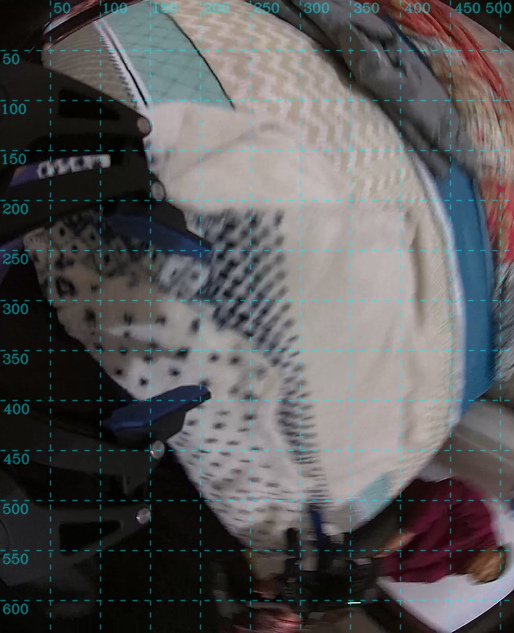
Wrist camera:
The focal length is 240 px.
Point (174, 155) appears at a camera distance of 16.5cm.
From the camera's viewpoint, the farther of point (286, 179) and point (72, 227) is point (286, 179).
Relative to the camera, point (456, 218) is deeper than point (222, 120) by 19.7cm.
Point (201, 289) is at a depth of 19.3cm.
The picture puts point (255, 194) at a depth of 19.9cm.
